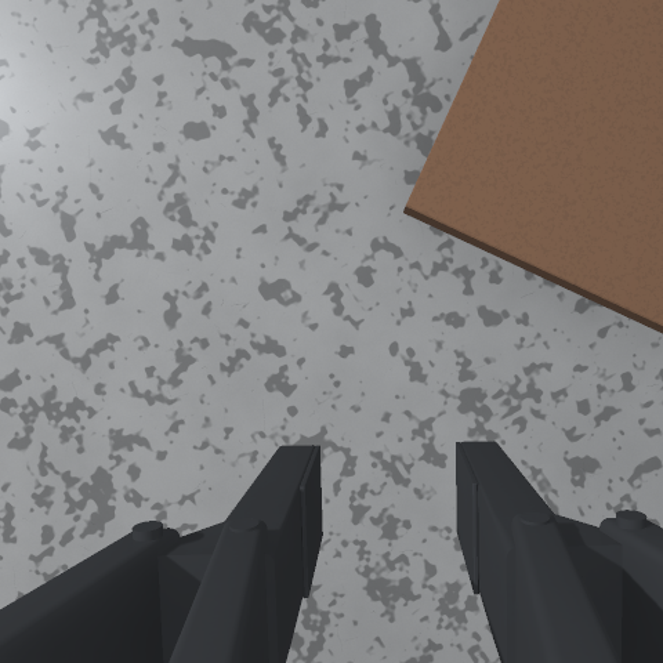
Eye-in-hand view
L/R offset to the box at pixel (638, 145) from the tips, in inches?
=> It comes to 4.9 in to the right.
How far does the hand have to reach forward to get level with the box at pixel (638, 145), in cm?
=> The box at pixel (638, 145) is 18.0 cm ahead.
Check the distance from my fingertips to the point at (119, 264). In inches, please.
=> Something like 9.8 in.
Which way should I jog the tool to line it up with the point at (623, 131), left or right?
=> Right, that's it.
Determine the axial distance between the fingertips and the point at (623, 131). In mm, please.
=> Around 180 mm forward.
